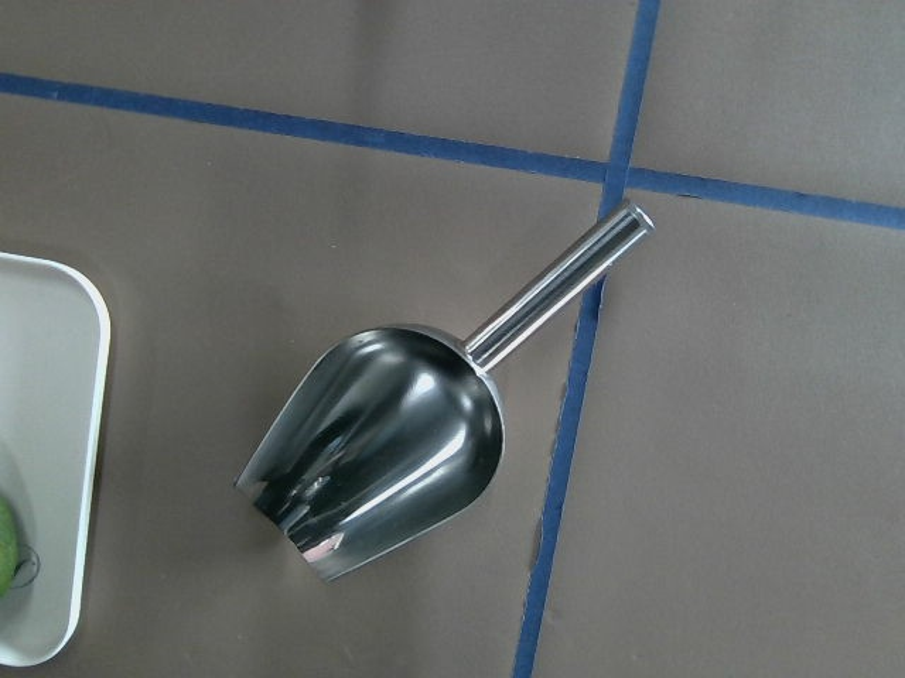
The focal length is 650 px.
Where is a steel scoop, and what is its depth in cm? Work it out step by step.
Location: (383, 454)
Endpoints: (284, 533), (638, 206)
Span in the image = sqrt((638 - 284)^2 + (533 - 206)^2) = 482 px
Real span: about 23.6 cm
Distance = focal length * real span / span in the image = 650 * 23.6 / 482 = 31.8 cm
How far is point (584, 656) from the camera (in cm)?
34.5
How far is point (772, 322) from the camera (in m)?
0.32
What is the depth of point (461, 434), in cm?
30.6
